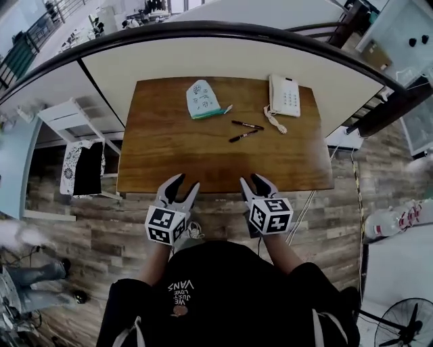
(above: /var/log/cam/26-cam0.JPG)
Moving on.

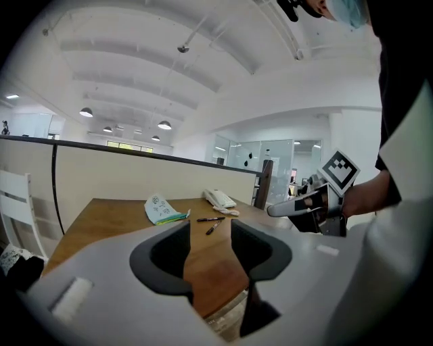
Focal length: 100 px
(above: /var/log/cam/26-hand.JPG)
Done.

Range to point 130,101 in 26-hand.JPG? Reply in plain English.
Along the camera's viewing axis, point 130,101 in 26-hand.JPG is 9.9 feet out.
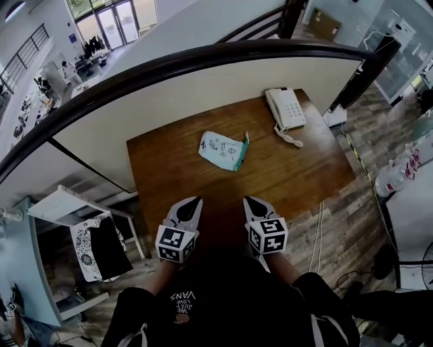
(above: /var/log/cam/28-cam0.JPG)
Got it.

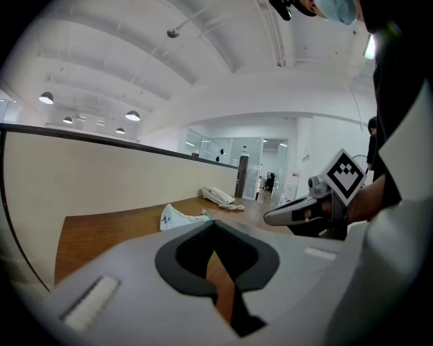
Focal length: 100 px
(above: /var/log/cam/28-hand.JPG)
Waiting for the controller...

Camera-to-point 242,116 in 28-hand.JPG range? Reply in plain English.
Looking through the camera, point 242,116 in 28-hand.JPG is about 7.1 feet away.
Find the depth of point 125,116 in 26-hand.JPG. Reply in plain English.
Point 125,116 in 26-hand.JPG lies at roughly 12.1 feet from the camera.
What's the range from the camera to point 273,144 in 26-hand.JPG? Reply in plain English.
The depth of point 273,144 in 26-hand.JPG is 11.9 feet.
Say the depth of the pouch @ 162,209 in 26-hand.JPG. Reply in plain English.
The camera sees the pouch @ 162,209 in 26-hand.JPG at a depth of 1.4 feet.
